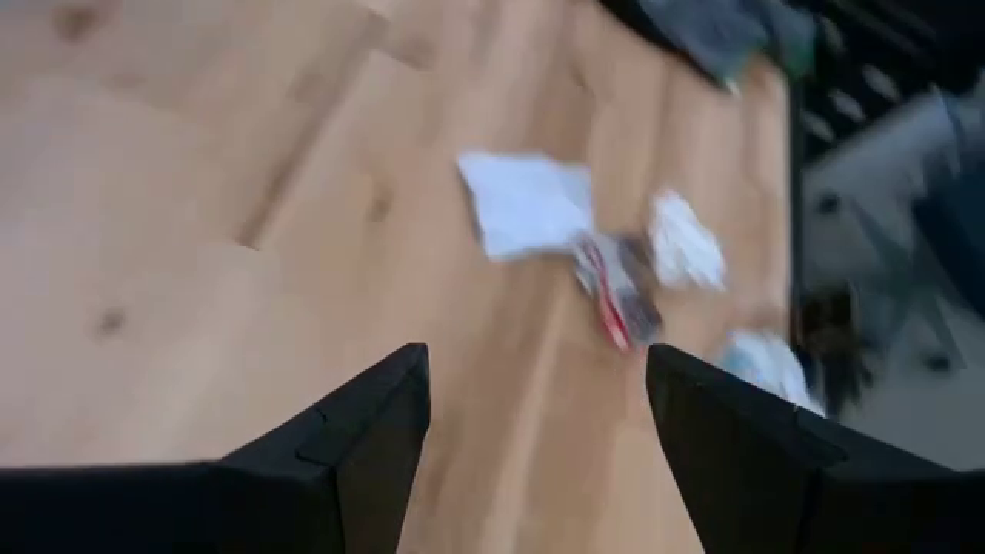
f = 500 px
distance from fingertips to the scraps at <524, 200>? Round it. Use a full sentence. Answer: The scraps at <524, 200> is located 9 in from the end effector's fingertips.
